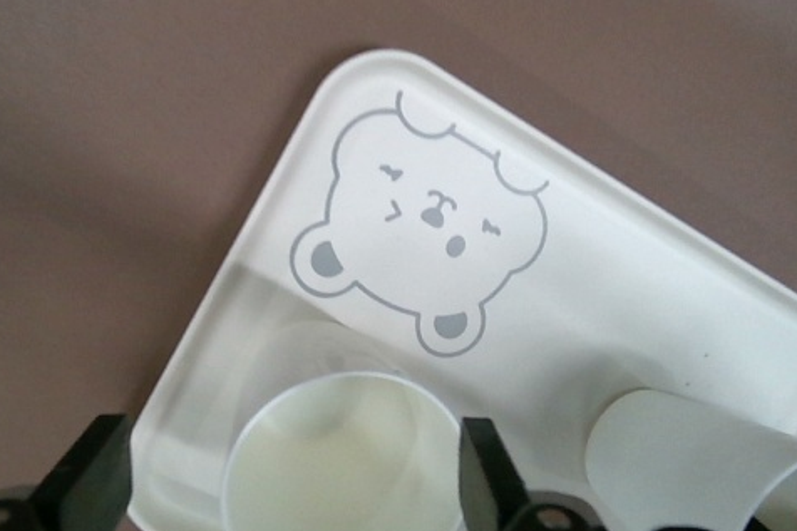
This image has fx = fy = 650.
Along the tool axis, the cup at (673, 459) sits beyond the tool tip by 8.3 centimeters.
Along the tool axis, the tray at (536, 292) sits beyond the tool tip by 12.4 centimeters.
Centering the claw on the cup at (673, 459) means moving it 14.2 centimeters right and 4.0 centimeters down.
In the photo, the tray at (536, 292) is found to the right of the gripper.
